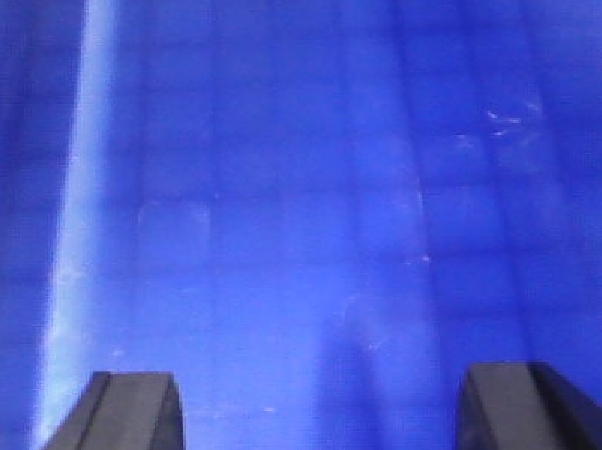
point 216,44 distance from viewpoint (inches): 15.0
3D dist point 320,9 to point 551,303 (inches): 7.5
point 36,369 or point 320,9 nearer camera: point 36,369
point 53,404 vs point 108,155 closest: point 53,404
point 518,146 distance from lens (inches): 13.7
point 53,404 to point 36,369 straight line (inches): 0.6
